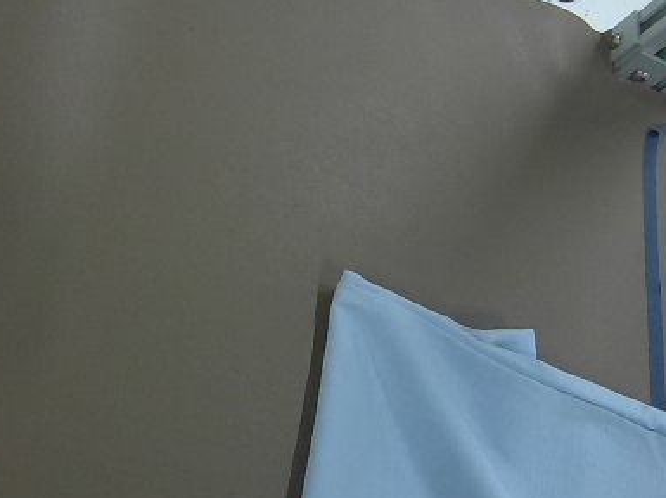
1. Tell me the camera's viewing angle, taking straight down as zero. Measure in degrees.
34 degrees.
